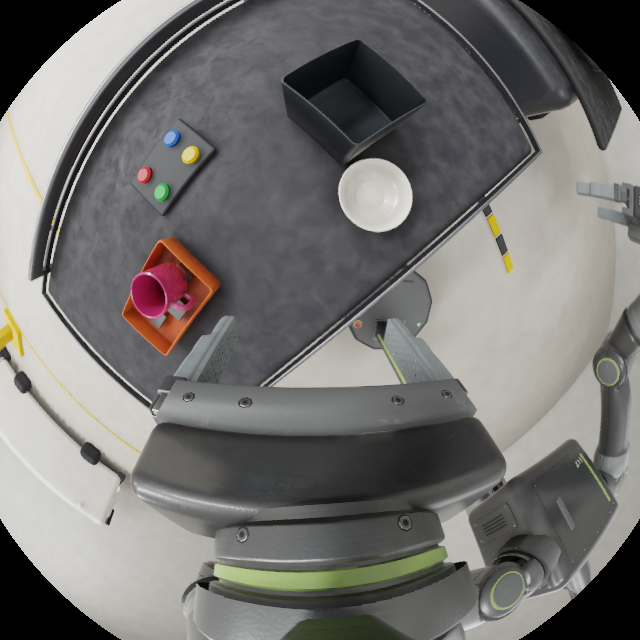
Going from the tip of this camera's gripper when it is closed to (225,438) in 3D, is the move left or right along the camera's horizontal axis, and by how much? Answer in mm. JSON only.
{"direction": "left", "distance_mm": 20}

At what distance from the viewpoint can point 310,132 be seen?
0.289 metres

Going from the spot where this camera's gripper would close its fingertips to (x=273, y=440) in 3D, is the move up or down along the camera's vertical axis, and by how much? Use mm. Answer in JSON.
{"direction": "down", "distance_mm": 26}

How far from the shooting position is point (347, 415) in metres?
0.065

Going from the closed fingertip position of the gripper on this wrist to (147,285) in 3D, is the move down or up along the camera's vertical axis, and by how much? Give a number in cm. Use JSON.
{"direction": "up", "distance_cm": 7.4}

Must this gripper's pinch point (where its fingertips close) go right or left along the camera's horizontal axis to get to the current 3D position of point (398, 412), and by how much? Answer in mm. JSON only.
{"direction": "right", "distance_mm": 31}

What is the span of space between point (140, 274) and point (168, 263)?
74 mm

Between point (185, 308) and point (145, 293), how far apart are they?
0.108 metres

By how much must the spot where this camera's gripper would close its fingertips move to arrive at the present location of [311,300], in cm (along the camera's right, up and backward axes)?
(-1.1, 4.6, -28.9)

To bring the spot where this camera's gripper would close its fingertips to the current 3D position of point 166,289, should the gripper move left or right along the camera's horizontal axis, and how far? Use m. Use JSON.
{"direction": "left", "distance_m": 0.248}

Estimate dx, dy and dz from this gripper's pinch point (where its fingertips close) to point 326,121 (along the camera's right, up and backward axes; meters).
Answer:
(0.014, 0.261, -0.049)

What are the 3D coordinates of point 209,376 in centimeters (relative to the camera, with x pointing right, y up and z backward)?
(-5.7, -2.9, -10.6)

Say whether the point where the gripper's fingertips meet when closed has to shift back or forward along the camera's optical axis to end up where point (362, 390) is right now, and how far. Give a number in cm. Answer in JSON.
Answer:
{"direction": "back", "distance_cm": 8.8}

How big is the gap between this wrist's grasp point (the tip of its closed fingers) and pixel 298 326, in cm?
31.5

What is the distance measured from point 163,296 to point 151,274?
11.2cm

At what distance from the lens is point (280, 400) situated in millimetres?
69

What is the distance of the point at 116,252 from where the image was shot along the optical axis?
1.186 feet

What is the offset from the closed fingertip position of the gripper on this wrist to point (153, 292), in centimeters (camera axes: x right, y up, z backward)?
(-32.9, 6.2, -20.6)

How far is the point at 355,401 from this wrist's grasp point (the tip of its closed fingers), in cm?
9.7

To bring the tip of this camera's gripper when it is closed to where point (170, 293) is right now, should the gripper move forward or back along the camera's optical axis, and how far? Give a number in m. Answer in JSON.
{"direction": "forward", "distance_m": 0.163}
